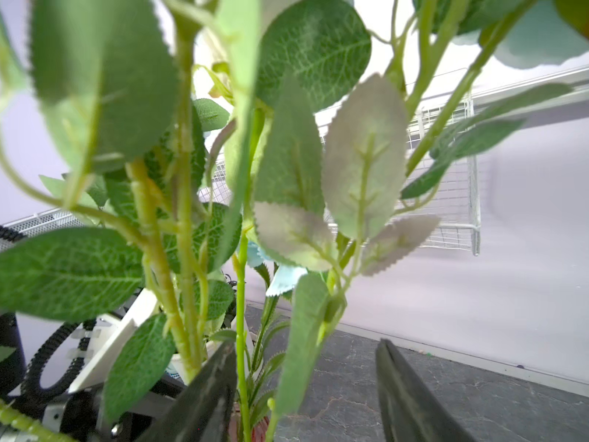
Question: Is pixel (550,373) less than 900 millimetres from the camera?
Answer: Yes

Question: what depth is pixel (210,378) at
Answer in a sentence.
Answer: I'd say 75 millimetres.

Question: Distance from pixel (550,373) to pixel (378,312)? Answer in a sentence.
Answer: They're about 262 millimetres apart.

